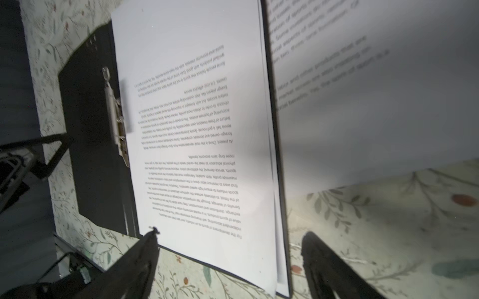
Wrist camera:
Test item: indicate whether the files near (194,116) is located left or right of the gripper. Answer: Left!
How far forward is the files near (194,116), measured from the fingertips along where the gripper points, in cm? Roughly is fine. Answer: 11 centimeters from the fingertips.
